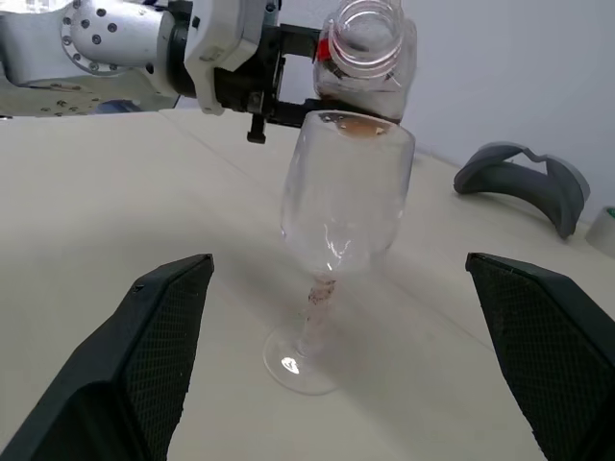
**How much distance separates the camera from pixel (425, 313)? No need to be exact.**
Its depth is about 0.34 m.

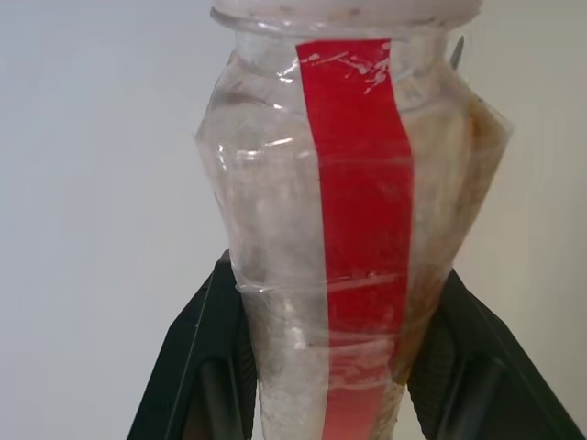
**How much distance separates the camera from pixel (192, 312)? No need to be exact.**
Its depth is about 0.07 m.

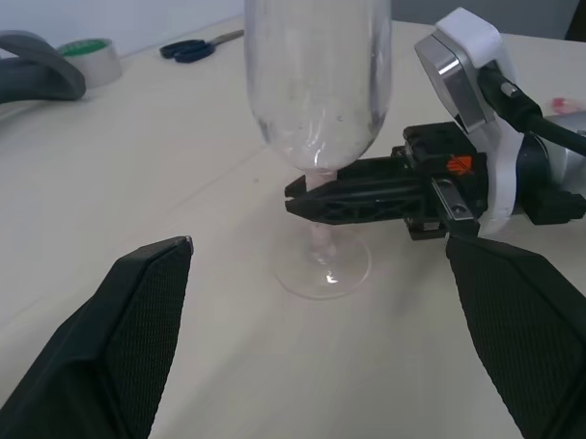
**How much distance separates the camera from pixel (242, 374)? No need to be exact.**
Its depth is about 0.20 m.

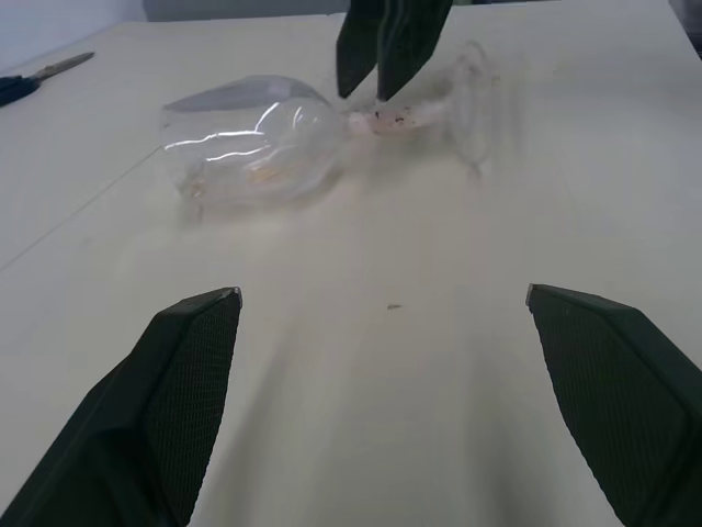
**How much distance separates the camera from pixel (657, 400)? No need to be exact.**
Its depth is about 0.06 m.

